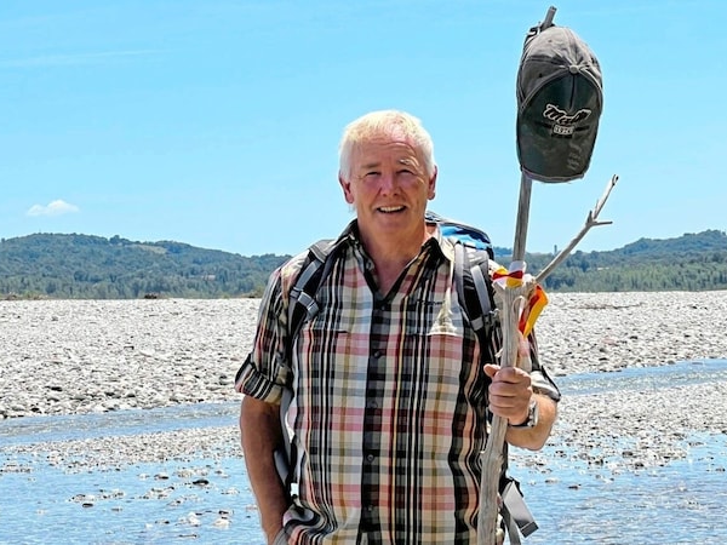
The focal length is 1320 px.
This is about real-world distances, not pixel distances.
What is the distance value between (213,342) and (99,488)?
12.9m

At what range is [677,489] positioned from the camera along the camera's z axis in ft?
35.3

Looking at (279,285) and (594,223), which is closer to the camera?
(594,223)

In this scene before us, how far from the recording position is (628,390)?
1886 cm

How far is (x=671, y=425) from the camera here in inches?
583

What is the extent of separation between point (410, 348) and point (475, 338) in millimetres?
165

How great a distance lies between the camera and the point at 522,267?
9.97 feet

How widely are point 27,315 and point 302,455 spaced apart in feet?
85.9

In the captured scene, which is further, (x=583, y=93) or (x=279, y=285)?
(x=279, y=285)

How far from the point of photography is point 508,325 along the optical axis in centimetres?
304

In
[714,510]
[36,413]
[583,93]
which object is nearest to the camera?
[583,93]

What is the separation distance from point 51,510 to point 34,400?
7458 mm

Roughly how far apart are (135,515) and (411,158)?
7.31m

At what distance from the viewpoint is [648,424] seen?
14.9 meters

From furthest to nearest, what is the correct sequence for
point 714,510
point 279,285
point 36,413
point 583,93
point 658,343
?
point 658,343 > point 36,413 > point 714,510 > point 279,285 > point 583,93

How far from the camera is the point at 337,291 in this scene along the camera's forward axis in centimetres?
336

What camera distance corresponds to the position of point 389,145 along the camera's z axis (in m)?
3.30

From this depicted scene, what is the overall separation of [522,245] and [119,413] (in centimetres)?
1447

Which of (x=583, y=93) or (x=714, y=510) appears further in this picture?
(x=714, y=510)

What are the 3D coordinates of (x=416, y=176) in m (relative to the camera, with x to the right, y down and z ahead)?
(0.13, -0.24, 3.31)

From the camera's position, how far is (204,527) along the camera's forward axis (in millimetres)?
9516

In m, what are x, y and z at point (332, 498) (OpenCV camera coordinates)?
(-0.08, 0.57, 3.30)

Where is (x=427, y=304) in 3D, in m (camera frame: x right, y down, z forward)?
(0.16, 0.08, 3.29)
